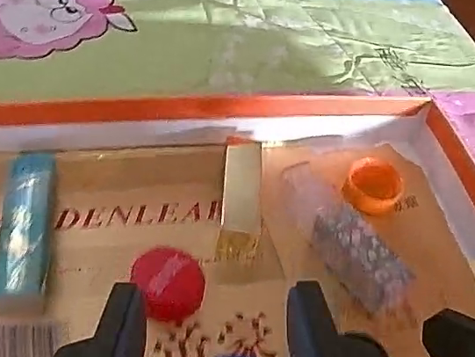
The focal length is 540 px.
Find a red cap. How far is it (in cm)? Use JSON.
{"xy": [169, 280], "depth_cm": 20.5}
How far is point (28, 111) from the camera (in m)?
0.24
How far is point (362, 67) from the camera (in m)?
0.37
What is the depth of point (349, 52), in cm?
37.6
